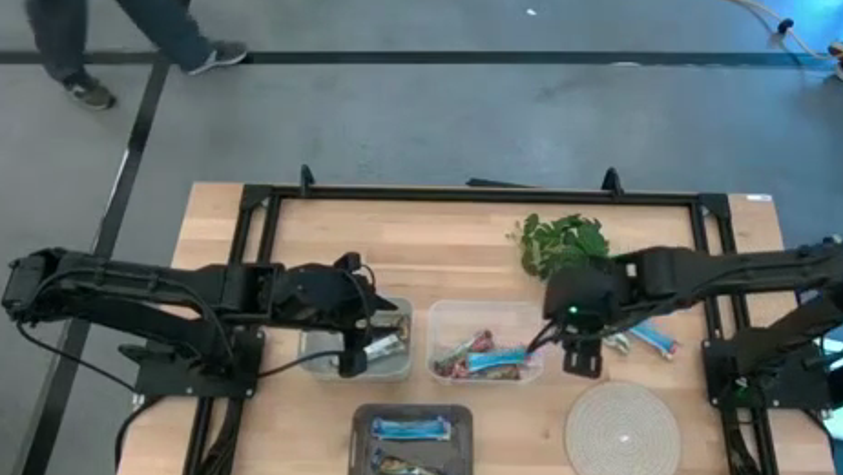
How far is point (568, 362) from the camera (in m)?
0.815
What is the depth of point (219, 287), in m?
0.735
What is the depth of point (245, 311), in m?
0.748
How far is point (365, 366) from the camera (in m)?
0.816
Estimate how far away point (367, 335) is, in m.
0.846
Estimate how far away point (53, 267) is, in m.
0.741
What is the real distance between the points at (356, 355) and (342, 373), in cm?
4.0
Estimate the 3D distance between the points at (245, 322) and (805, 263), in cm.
67.9
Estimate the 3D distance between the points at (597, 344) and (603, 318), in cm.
7.4
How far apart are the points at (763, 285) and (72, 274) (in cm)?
81.2
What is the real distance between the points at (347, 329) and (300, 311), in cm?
11.4
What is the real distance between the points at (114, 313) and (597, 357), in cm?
67.7
